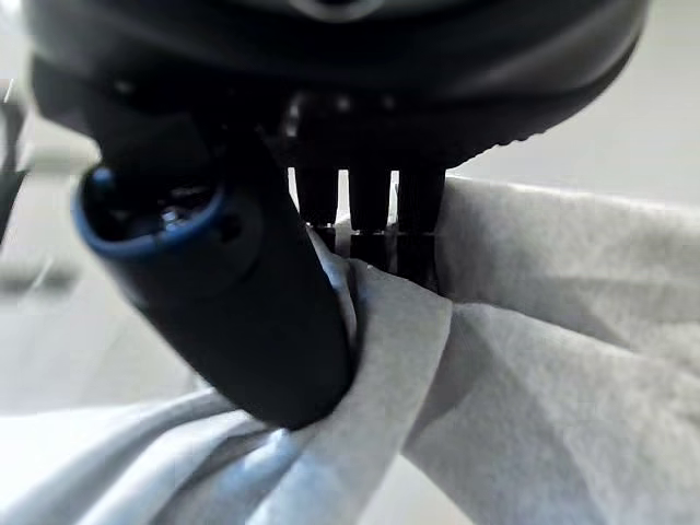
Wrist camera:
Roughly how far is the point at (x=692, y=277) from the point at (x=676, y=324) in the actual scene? I'd say 0.011 m.
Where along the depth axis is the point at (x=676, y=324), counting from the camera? That's 0.073 m.
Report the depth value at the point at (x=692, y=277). Close to 0.073 m.
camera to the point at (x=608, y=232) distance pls Its depth is about 0.081 m.
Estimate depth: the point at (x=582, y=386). Around 0.071 m.
